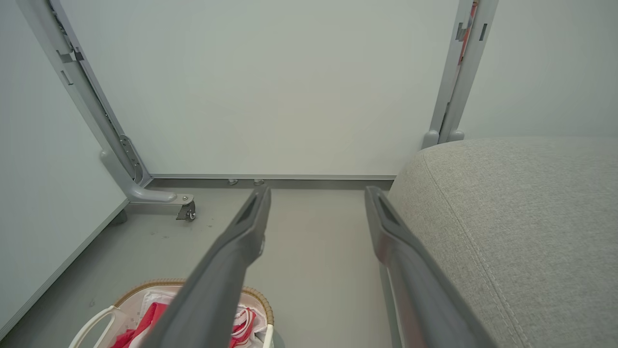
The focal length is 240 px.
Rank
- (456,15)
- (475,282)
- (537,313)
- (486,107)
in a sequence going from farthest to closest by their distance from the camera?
1. (486,107)
2. (456,15)
3. (475,282)
4. (537,313)

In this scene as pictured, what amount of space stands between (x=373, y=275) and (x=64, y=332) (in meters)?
0.73

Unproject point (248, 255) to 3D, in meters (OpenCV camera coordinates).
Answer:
(-0.021, 0.029, 0.082)

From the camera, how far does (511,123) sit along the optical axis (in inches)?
24.75

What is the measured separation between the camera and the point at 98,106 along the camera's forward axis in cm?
67.5

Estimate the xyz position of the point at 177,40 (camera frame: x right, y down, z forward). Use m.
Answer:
(-0.327, -0.333, 0.579)

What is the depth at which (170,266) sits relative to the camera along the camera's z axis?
62.6 cm

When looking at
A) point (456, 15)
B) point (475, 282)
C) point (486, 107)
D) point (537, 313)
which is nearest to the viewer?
point (537, 313)

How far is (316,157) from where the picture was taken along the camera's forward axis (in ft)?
2.46

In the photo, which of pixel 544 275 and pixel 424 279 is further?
pixel 544 275

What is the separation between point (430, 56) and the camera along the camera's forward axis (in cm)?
55.6

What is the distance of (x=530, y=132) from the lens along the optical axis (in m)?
0.64

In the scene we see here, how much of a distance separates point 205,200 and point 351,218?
0.51m

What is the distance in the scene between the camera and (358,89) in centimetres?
61.6

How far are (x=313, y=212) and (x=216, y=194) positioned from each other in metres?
0.37

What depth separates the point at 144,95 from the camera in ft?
2.21

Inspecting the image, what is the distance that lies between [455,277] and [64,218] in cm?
81.5

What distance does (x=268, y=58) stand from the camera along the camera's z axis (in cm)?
59.0

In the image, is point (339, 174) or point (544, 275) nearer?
point (544, 275)

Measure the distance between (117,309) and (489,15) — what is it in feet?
3.08

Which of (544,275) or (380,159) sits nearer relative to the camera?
(544,275)

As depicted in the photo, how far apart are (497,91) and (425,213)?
1.593 ft

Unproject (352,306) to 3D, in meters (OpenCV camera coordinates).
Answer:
(0.097, 0.293, 0.517)
